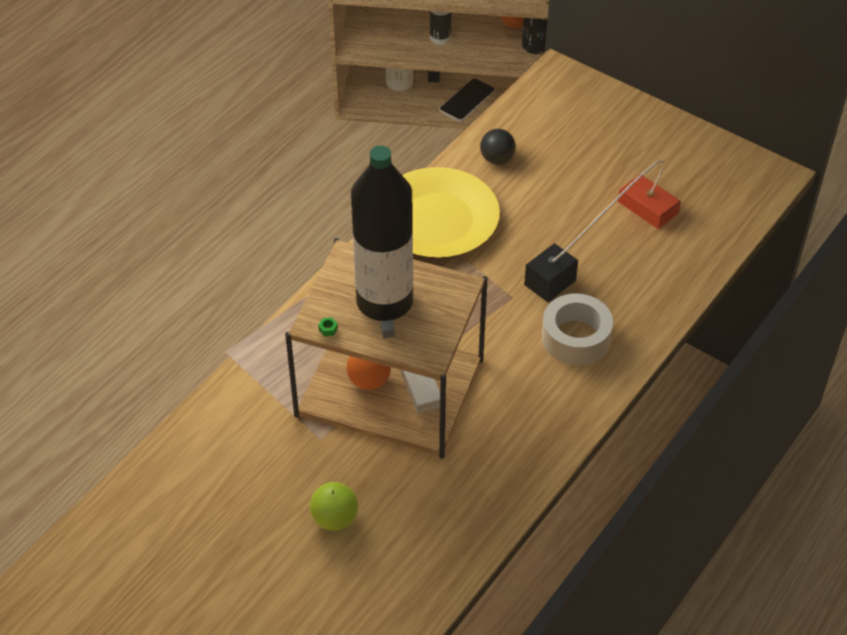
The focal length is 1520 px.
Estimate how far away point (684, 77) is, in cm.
286.1
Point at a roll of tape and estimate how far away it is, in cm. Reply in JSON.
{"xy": [581, 313], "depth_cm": 256.5}
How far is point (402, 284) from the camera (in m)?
2.262
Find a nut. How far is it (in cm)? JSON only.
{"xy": [326, 323], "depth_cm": 230.0}
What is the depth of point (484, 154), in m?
2.791
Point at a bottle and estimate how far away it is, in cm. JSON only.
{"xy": [383, 238], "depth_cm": 217.0}
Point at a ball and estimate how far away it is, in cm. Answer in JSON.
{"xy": [498, 146], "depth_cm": 277.3}
